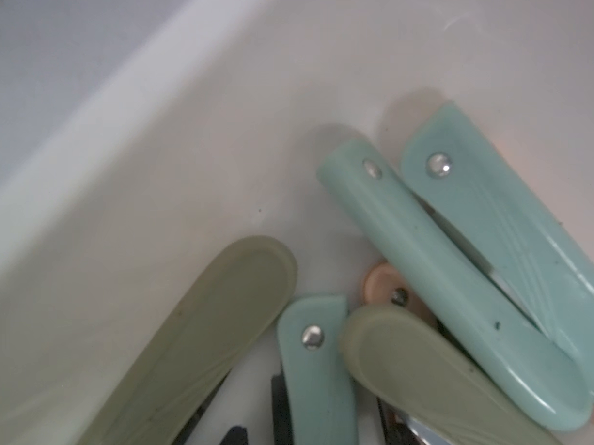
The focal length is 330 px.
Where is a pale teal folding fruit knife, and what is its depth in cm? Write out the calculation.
Position in the image: (546, 326)
Endpoints: (439, 318), (554, 220)
Size in the image = sqrt((554 - 439)^2 + (318 - 220)^2) = 151 px
Real size: about 3.8 cm
Depth = focal length * real size / size in the image = 330 * 3.8 / 151 = 8.3 cm
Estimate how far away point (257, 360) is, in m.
0.09
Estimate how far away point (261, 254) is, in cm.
8.3
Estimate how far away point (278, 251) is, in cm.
8.4
